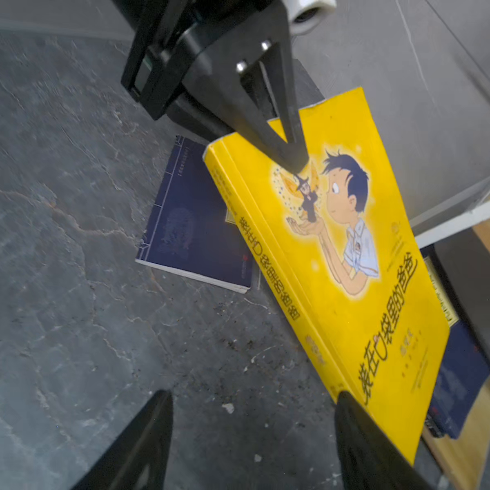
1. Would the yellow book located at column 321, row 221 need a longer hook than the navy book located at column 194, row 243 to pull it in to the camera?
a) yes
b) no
b
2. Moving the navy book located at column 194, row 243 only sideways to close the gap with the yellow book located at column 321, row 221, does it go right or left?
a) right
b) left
a
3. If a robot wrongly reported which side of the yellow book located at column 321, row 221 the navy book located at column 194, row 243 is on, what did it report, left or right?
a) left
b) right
b
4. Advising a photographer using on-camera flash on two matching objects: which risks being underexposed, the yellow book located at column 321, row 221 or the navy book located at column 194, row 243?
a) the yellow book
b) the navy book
b
